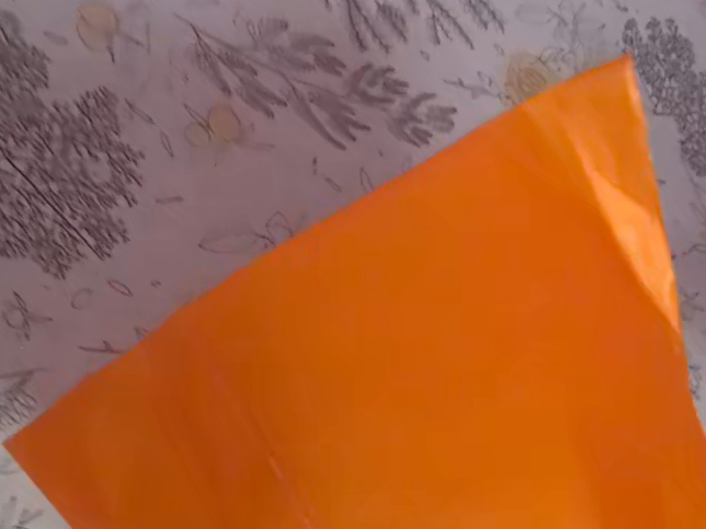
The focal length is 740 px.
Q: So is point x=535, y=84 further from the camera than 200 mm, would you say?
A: Yes.
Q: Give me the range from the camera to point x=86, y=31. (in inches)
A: Roughly 8.9 in.
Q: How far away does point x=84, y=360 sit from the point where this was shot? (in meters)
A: Roughly 0.199 m.
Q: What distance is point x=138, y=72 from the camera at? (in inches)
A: Roughly 9.1 in.
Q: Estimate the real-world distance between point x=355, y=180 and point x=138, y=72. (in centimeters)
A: Roughly 7.7 cm.
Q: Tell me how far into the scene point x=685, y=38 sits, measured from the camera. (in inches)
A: Roughly 14.6 in.
